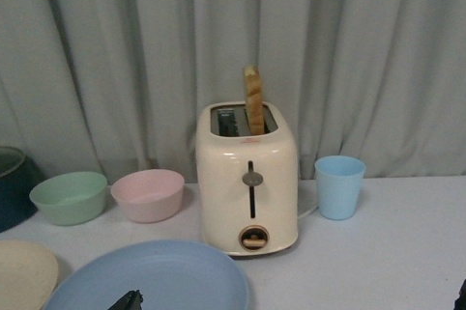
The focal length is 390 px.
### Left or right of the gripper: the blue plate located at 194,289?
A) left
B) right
A

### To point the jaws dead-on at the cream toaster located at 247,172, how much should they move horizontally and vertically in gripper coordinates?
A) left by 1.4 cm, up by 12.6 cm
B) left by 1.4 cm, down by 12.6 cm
B

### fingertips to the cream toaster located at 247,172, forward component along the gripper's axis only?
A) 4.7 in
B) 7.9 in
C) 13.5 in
C

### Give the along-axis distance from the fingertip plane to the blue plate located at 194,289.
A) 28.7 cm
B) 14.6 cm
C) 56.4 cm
A

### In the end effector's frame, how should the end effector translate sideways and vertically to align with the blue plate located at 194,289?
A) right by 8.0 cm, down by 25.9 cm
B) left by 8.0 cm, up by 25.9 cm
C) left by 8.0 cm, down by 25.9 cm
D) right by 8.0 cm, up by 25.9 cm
C

